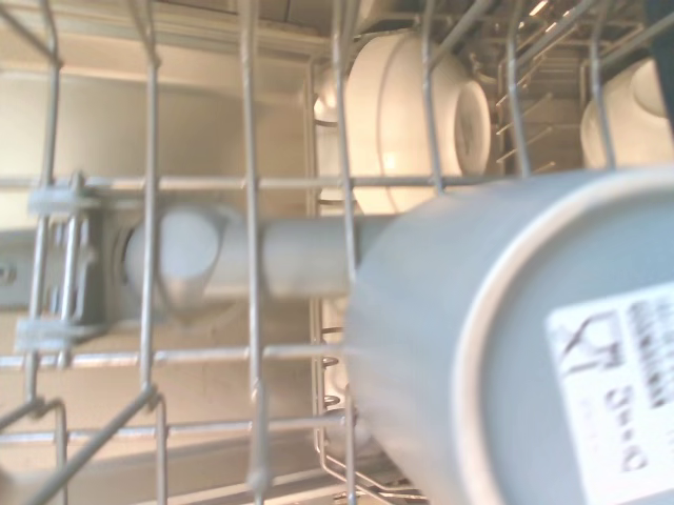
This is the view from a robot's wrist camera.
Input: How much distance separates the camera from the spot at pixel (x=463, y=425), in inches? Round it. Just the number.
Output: 4
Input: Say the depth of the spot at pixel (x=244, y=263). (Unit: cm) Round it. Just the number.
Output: 20
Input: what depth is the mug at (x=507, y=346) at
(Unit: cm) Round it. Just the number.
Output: 10
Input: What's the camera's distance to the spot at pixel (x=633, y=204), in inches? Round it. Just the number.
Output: 4
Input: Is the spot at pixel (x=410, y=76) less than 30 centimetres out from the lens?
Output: No
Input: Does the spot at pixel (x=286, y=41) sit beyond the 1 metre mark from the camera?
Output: No
